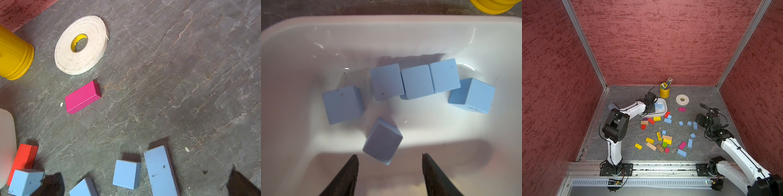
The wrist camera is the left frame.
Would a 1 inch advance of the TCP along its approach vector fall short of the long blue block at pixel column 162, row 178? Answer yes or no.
yes

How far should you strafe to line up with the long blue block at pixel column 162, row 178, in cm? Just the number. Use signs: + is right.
2.2

